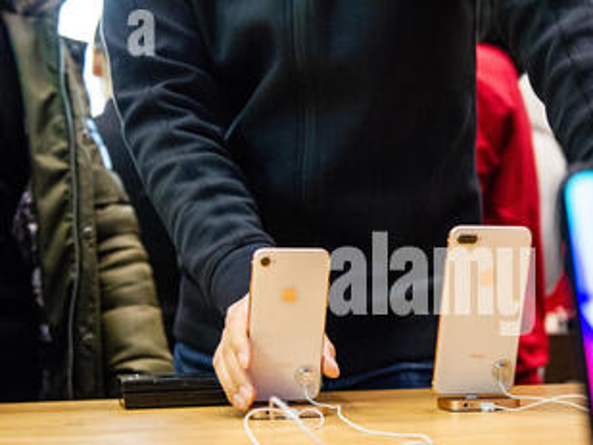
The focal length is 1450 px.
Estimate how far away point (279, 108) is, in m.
1.259
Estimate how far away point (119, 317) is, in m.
1.815
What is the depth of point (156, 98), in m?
1.266
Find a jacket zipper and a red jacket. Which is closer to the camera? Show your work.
Jacket zipper: at (73, 217), depth ≈ 174.3 cm
Red jacket: at (511, 183), depth ≈ 203.3 cm
Compare the depths: 174.3 < 203.3
Closer to the camera: jacket zipper
